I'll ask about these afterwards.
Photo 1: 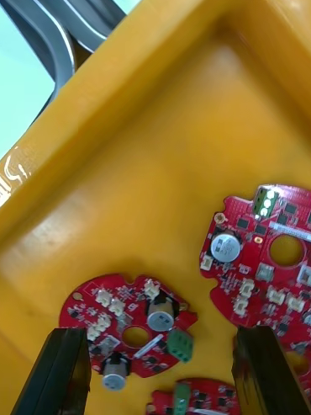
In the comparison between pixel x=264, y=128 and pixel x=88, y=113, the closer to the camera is pixel x=88, y=113.
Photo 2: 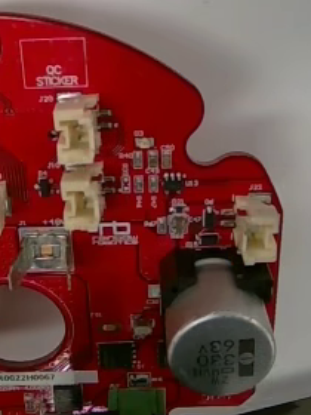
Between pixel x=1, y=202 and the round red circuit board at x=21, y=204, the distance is 0.5 centimeters.
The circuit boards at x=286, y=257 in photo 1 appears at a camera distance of 19.8 centimeters.
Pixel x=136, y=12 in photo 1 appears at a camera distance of 11.6 centimeters.
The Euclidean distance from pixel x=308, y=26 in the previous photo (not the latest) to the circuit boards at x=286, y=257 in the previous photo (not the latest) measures 13.1 centimeters.
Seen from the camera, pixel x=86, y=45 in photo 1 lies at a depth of 18.7 centimeters.
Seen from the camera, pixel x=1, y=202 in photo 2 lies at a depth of 9.2 centimeters.
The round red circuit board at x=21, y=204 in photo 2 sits 9.6 centimeters from the camera.
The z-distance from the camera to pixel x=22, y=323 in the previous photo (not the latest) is 26.0 centimeters.
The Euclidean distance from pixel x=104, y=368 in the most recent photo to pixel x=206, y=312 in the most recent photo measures 3.2 centimeters.
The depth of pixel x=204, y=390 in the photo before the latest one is 24.5 centimeters.
